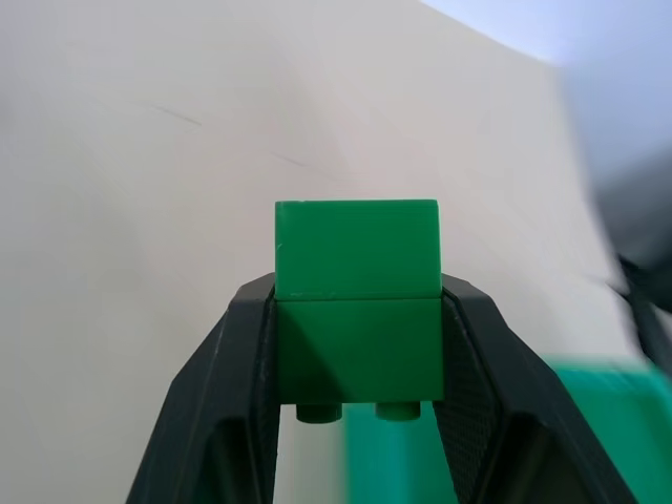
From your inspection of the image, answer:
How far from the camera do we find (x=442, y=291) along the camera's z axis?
82 mm

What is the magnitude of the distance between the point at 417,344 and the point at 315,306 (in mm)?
20

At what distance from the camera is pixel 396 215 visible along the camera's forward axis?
8.1 cm

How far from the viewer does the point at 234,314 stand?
0.237ft

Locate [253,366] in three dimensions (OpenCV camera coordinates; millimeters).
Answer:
(-11, 17, 62)

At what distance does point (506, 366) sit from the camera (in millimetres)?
62

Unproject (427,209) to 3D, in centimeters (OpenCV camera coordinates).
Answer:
(1.9, -0.8, 8.2)

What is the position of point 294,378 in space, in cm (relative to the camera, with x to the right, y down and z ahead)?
(-0.7, 2.4, 7.7)

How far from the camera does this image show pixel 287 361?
77mm

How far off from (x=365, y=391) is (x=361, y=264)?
0.078 feet

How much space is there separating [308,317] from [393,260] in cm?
2.0

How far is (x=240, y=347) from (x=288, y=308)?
1.6cm

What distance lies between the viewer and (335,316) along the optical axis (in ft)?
0.256

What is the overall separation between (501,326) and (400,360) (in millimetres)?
19

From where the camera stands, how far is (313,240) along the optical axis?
0.081 m

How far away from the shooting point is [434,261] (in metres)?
0.081

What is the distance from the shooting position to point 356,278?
7.9 cm

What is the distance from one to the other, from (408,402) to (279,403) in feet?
0.080

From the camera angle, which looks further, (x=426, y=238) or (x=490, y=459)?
(x=426, y=238)
